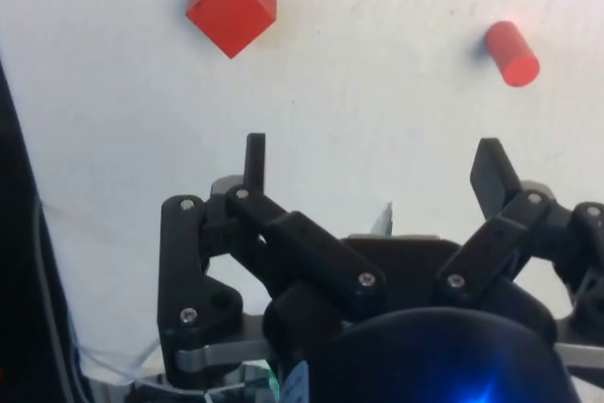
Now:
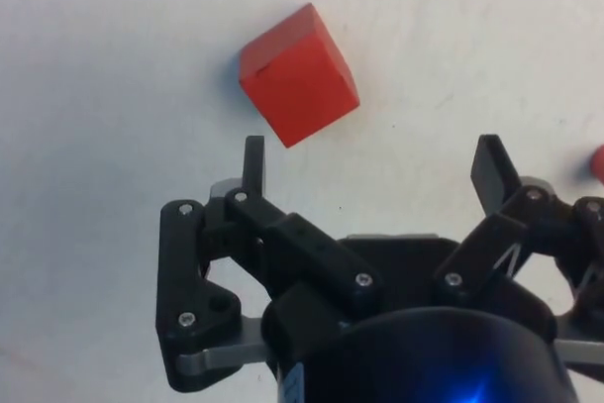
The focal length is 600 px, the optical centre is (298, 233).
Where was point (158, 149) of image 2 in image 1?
[148, 70]
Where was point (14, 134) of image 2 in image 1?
[46, 71]
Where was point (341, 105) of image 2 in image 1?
[262, 21]
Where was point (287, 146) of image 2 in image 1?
[230, 57]
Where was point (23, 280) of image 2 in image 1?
[73, 181]
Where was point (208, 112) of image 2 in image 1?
[178, 38]
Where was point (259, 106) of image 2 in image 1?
[204, 29]
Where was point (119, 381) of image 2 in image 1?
[157, 255]
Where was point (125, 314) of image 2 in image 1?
[150, 201]
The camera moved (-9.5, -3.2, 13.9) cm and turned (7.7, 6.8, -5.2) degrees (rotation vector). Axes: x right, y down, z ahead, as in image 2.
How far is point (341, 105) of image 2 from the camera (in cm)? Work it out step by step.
In image 1: (262, 21)
Lens distortion: small
With the camera's turn undone = (262, 21) rotated by (-7.7, -6.8, 5.2) degrees = (208, 101)
Shift in x = 208 - 341 = -133 px
Pixels from centre = 208 - 298 = -90 px
Depth = (focal length * move right - pixels from centre * move ahead) / shift = (600 * (-9.5) - (-90) * 13.9) / (-133) = (-5700 - (-1251)) / (-133) = -4449 / (-133) = 33.5 cm
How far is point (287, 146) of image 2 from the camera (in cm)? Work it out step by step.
In image 1: (230, 57)
Lens distortion: small
With the camera's turn undone = (230, 57) rotated by (-7.7, -6.8, 5.2) degrees = (172, 131)
Shift in x = 172 - 287 = -115 px
Pixels from centre = 172 - 298 = -126 px
Depth = (focal length * move right - pixels from centre * move ahead) / shift = (600 * (-9.5) - (-126) * 13.9) / (-115) = (-5700 - (-1751.4)) / (-115) = -3948.6 / (-115) = 34.3 cm
